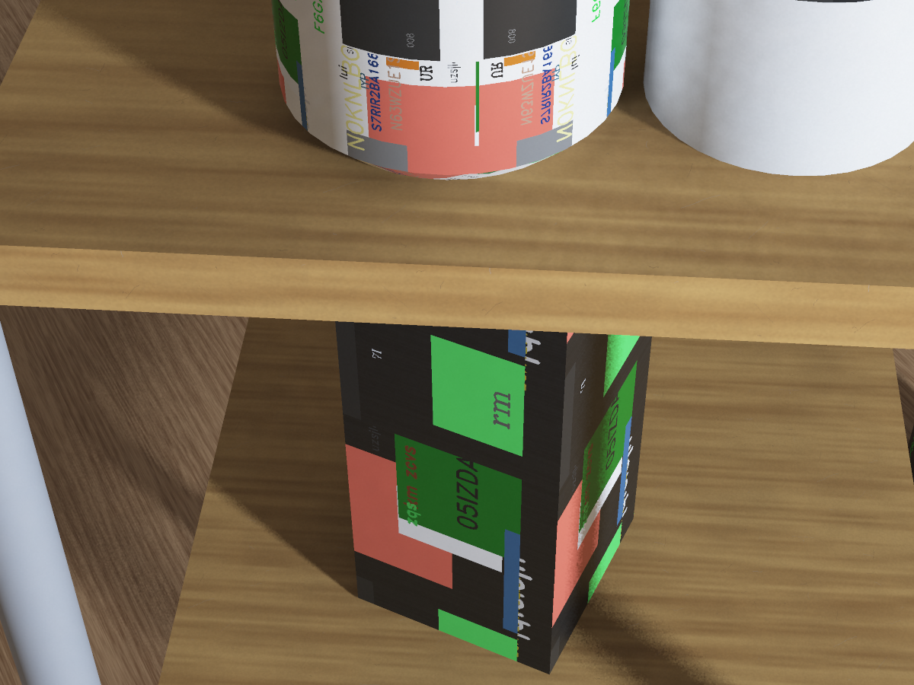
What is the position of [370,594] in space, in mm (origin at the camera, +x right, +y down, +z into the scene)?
(-28, 83, 541)

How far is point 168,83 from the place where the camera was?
0.35m

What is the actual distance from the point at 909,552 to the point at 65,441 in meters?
0.54

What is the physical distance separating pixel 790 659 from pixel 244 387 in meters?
0.22

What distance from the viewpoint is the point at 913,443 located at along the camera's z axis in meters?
0.92

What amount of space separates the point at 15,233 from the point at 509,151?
96 millimetres

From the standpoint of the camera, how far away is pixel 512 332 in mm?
428

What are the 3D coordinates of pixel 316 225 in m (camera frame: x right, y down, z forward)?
(-0.027, -0.023, 0.318)

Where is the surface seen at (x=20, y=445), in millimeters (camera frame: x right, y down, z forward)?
(-92, 22, 351)

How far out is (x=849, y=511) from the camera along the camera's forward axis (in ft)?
1.87

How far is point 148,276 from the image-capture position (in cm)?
31.8

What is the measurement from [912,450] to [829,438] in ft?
1.13

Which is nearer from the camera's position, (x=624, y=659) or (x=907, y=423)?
(x=624, y=659)

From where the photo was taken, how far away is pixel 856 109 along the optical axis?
318 millimetres

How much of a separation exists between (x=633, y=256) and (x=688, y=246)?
0.036 feet

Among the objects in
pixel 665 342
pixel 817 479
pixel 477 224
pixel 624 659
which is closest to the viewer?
pixel 477 224

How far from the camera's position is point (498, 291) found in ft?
1.03

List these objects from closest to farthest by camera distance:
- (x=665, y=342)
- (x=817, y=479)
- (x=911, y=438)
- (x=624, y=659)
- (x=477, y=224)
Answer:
1. (x=477, y=224)
2. (x=624, y=659)
3. (x=817, y=479)
4. (x=665, y=342)
5. (x=911, y=438)

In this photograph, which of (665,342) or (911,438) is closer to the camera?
(665,342)

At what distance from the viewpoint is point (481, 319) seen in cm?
31.8

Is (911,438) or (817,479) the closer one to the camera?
(817,479)

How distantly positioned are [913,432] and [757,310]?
0.64m

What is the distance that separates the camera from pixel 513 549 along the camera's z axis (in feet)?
1.60
